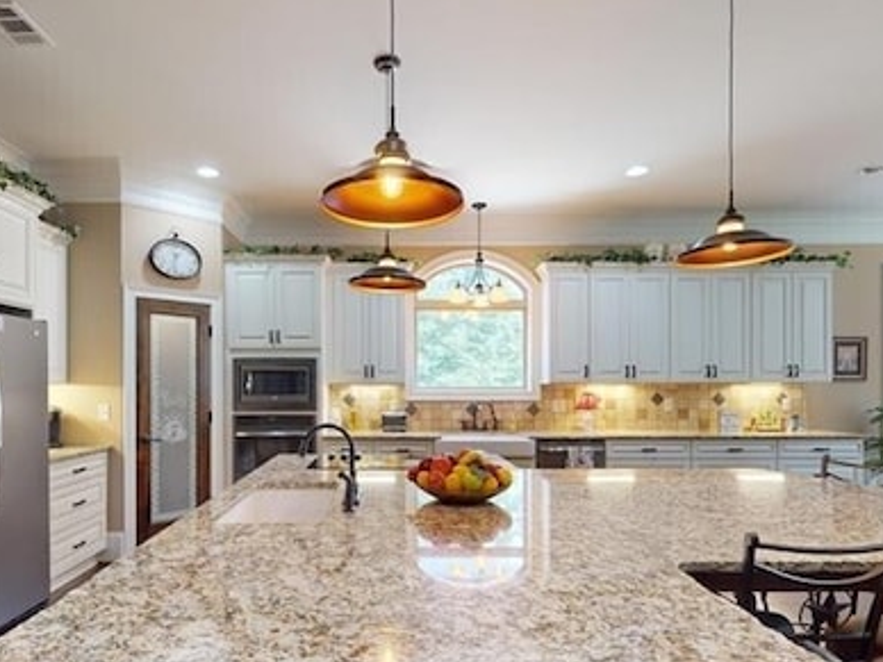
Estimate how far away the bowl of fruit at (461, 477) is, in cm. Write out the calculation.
Opposite edges: (410, 481), (513, 467)
Actual size ≈ 35.3 cm
Size in pixels = √((513 − 410)² + (481 − 467)²) = 104 px
Focal length ≈ 700 px
Distance from the camera = focal length × actual size / size in pixels = 700 × 35.3 / 104 = 237.6 cm
